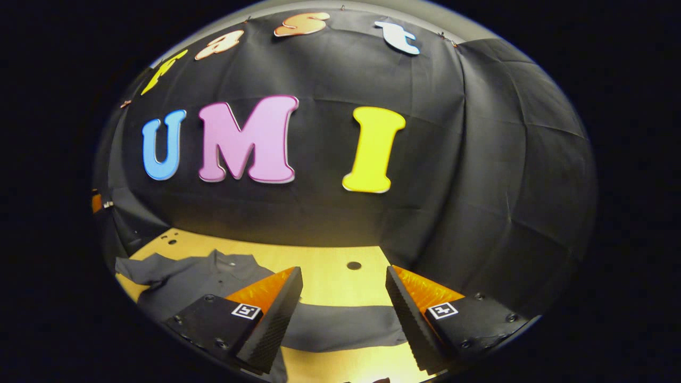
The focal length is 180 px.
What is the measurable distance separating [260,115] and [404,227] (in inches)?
27.40

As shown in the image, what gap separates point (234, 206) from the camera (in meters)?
0.533

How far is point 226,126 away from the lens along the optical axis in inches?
16.17

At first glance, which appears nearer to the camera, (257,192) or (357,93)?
(357,93)

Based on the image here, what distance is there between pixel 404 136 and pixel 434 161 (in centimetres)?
16.7

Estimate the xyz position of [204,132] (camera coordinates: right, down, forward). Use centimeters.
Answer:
(-46.4, -24.3, 39.7)

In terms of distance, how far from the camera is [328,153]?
19.81 inches

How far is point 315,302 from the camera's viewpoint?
35.7 cm

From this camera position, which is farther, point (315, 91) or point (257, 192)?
point (257, 192)

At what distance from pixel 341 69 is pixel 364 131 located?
0.259m

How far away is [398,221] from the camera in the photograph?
2.096ft

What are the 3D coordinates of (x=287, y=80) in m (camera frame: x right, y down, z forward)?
(-0.170, -0.408, 0.396)

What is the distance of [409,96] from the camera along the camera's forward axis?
462 mm

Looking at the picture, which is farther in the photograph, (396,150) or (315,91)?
(396,150)

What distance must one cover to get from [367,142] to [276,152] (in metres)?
0.280

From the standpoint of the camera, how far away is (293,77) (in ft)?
1.298

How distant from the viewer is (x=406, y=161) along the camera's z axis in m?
0.547

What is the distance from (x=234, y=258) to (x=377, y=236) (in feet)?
1.855

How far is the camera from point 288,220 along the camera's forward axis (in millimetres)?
585

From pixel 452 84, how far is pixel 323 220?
0.839m

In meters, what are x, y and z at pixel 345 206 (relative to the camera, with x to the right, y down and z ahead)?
(0.012, 0.040, 0.584)
